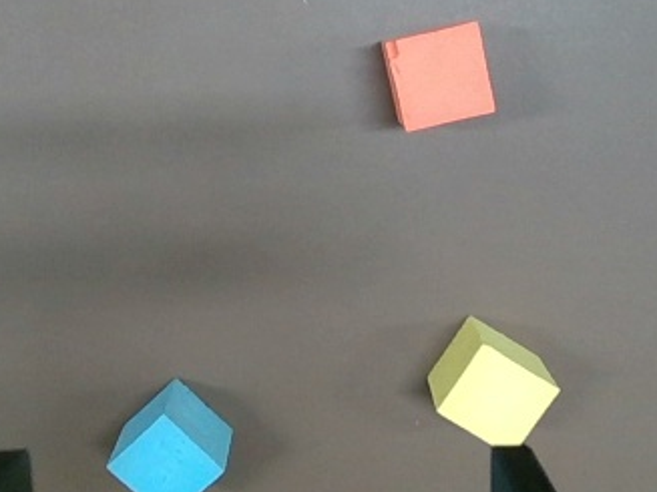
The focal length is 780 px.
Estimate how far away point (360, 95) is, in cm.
55.8
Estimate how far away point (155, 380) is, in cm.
59.6
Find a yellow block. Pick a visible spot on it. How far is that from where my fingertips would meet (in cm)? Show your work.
Where the fingertips would meet: pixel (265, 456), depth ≈ 16.4 cm
Yellow block: pixel (493, 386), depth ≈ 52.9 cm
Ahead = object depth - fingertip depth = 52.9 - 16.4 = 36.5 cm
Right of the fingertips ≈ 13.1 cm
Down from the fingertips ≈ 8.5 cm
Total distance = √(ahead² + right² + down²) = √(36.5² + 13.1² + 8.5²) = 39.7 cm
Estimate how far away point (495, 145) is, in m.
0.561
